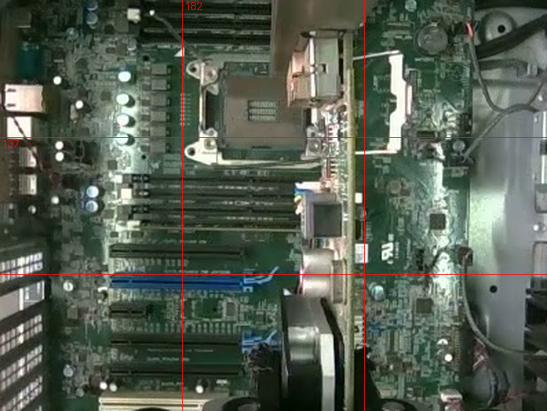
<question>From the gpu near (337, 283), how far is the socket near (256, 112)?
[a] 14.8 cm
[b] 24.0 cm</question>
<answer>[b] 24.0 cm</answer>
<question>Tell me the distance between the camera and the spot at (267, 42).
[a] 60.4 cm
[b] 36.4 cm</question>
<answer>[b] 36.4 cm</answer>
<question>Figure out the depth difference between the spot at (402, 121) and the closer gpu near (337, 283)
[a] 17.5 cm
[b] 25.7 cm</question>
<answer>[a] 17.5 cm</answer>
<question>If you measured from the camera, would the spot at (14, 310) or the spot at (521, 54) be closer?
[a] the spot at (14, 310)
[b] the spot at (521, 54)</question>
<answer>[a] the spot at (14, 310)</answer>
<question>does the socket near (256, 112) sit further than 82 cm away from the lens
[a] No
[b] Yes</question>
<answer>[a] No</answer>
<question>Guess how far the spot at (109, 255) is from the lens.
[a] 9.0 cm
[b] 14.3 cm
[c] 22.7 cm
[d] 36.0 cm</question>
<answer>[d] 36.0 cm</answer>
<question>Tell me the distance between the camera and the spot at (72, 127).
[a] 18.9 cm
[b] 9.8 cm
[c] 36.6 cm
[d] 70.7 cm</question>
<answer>[c] 36.6 cm</answer>
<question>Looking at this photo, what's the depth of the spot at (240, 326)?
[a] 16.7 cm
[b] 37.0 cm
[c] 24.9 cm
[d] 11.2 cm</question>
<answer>[b] 37.0 cm</answer>
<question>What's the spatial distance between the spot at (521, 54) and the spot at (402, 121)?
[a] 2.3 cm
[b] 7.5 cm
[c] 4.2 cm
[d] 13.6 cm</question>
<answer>[d] 13.6 cm</answer>
